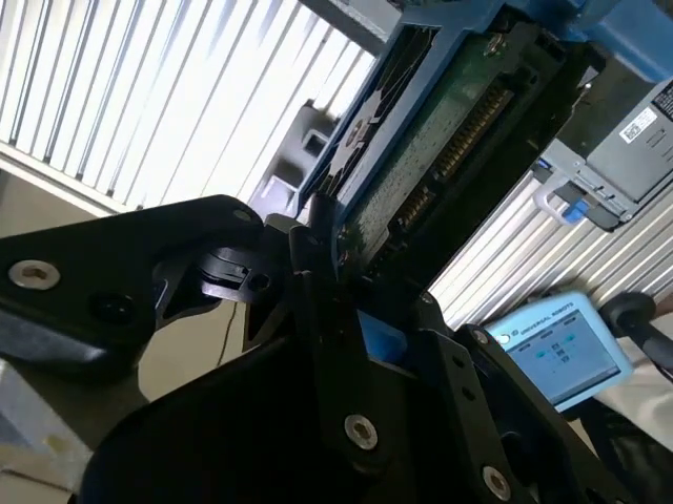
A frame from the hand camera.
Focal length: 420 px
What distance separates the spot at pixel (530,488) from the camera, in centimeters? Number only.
9.0
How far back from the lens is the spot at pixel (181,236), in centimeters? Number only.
9.2
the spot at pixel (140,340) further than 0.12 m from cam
No.
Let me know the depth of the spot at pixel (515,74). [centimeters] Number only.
9.7
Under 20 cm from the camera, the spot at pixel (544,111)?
Yes.
